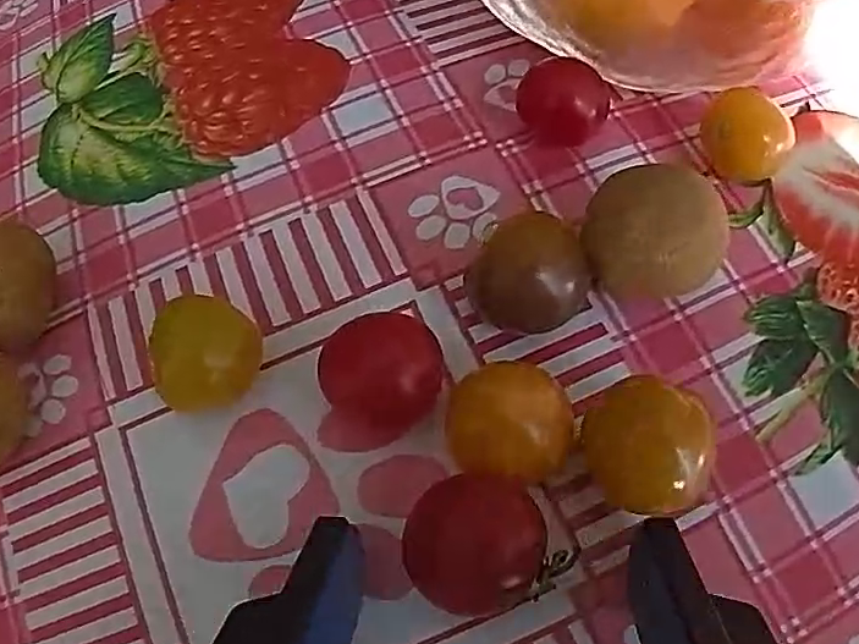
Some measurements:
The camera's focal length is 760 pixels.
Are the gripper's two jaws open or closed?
Open
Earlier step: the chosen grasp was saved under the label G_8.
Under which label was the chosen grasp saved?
The chosen grasp was saved under the label G_8.
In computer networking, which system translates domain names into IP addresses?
DNS (Domain Name System)
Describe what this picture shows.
Small red, yellow, orange and brownish round fruits, looking like cherry tomatoes, lie with some fuzzy brown ones on a pink and white patterned tablecloth, with a glass bowl at the top and dark gripper jaws at the bottom.
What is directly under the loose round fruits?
A patterned tablecloth
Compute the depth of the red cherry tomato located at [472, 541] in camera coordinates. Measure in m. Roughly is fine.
The red cherry tomato located at [472, 541] has a depth from the camera of 0.11 metres.
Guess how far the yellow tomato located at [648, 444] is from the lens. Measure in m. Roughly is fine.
Looking through the camera, the yellow tomato located at [648, 444] is about 0.12 metres away.
